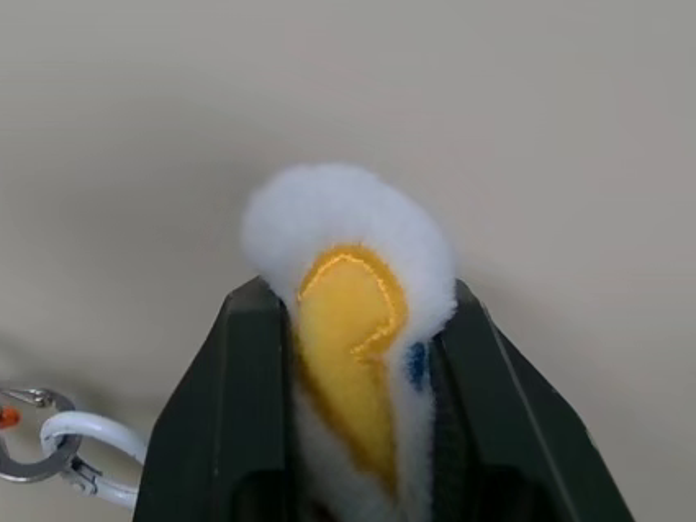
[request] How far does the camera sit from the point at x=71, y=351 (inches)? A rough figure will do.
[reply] around 5 inches
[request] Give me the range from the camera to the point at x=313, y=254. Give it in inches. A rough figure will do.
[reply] around 3 inches
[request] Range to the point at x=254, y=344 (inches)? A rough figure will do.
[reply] around 3 inches
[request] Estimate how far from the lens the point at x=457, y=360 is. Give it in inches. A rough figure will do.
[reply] around 3 inches
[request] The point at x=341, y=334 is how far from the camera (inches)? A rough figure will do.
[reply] around 3 inches
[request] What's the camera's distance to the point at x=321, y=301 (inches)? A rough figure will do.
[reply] around 3 inches
